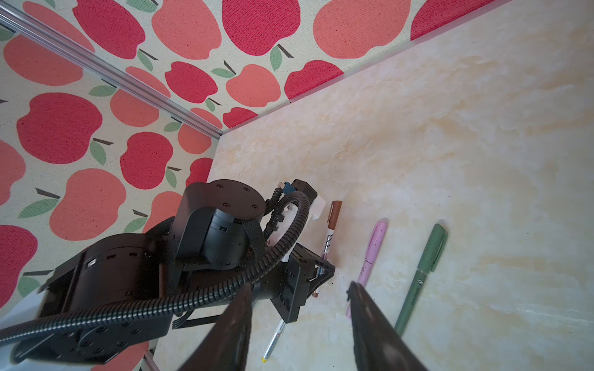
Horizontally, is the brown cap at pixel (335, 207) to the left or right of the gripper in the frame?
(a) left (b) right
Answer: b
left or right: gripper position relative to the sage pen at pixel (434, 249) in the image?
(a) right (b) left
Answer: b
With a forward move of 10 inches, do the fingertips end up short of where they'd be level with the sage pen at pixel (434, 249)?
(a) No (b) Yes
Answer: a
